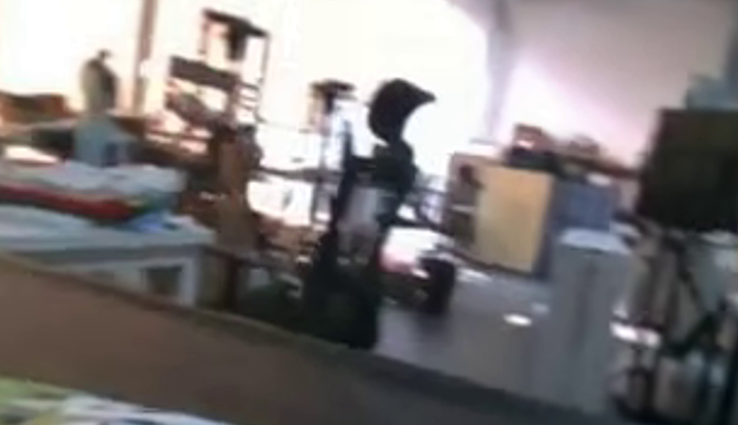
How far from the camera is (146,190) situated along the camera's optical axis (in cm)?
132.6

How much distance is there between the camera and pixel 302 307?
2161 millimetres

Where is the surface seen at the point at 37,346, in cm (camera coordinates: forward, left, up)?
(60.5, 25.3, -10.2)

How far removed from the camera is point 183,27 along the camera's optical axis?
18.557ft

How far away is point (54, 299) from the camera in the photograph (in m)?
0.744

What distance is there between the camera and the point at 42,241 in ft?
3.680

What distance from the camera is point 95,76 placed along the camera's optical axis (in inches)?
126.10

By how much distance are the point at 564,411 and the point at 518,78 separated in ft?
22.755

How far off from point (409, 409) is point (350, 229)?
5.175 ft

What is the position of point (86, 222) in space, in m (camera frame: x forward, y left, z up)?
(1.291, 0.453, -0.018)

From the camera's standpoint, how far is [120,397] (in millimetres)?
524

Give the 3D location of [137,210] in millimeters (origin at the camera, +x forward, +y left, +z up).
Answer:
(1314, 377, 2)

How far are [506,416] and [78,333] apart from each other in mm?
352

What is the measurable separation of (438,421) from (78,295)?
398mm

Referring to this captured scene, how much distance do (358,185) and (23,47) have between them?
10.394 feet

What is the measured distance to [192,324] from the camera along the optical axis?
73.9 cm

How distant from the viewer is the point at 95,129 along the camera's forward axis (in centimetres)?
319.6
